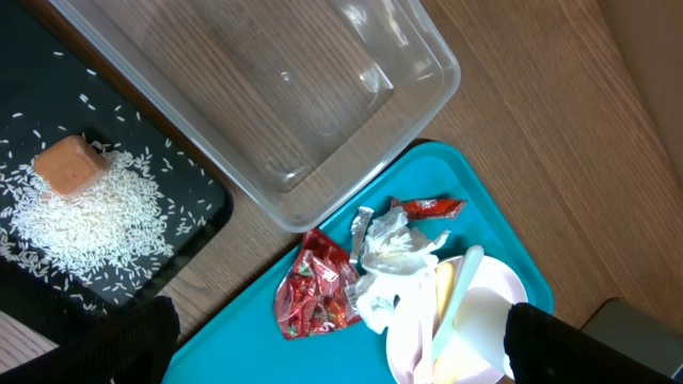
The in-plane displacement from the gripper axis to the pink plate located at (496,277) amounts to 7 inches right and 8 inches down.
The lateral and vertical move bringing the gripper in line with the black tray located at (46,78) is 9 inches left and 1 inch up.
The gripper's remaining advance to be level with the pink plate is 10 inches.
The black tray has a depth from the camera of 11 inches.
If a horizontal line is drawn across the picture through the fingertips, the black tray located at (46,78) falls above it.
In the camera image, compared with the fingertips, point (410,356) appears lower.
